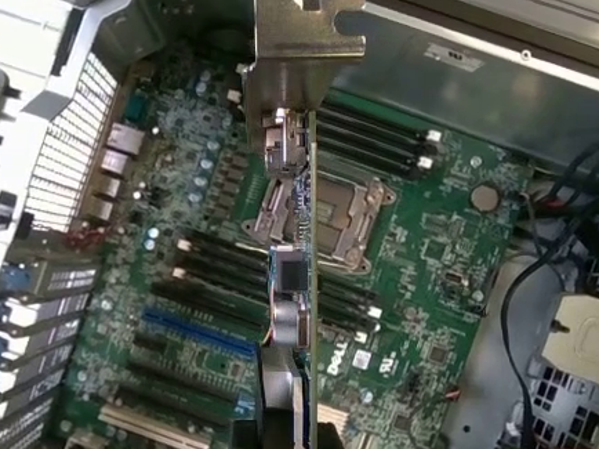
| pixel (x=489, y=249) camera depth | 16.7 inches |
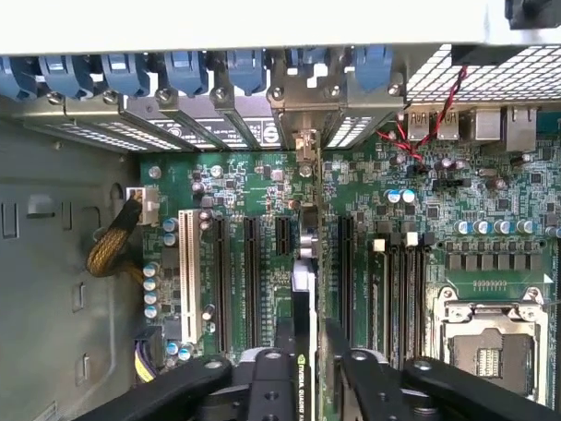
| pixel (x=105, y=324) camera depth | 8.2 inches |
